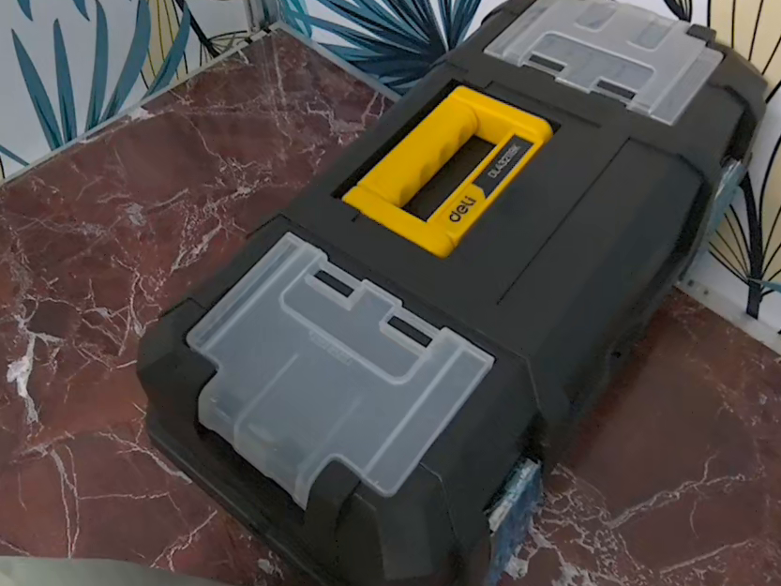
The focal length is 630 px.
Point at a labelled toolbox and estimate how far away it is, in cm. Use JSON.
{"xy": [378, 373], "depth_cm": 29.5}
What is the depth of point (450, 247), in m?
0.338
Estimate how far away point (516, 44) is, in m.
0.422
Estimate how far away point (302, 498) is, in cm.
27.8
